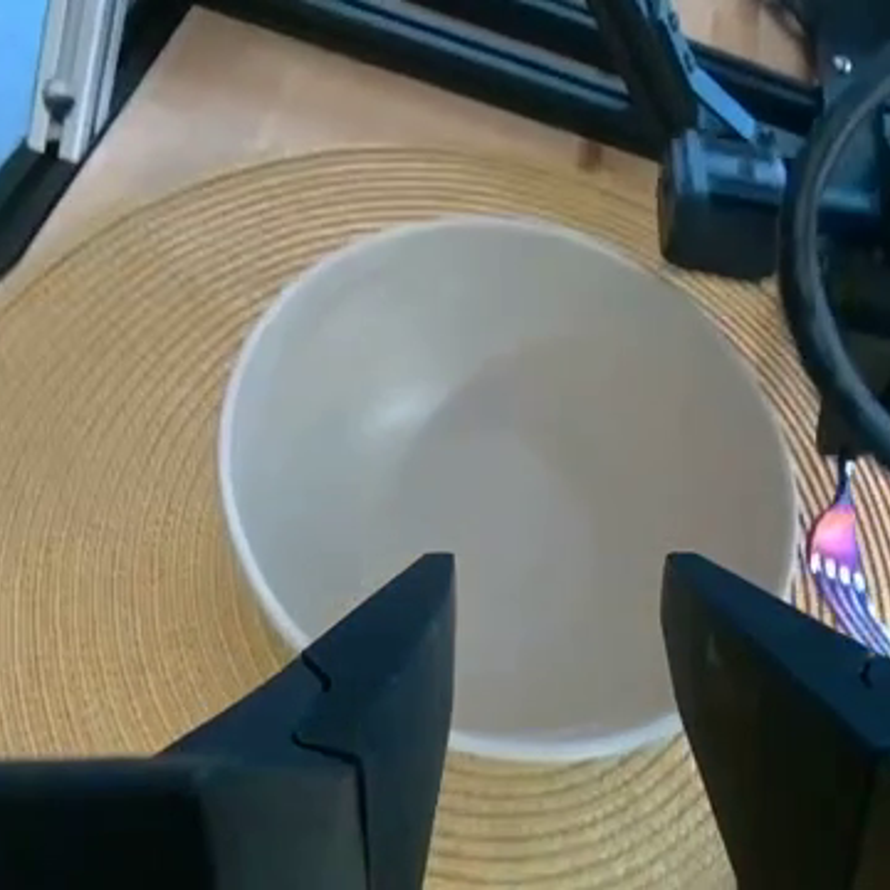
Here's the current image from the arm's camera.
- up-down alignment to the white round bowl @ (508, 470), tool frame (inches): 2 down
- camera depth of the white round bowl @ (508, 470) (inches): 11
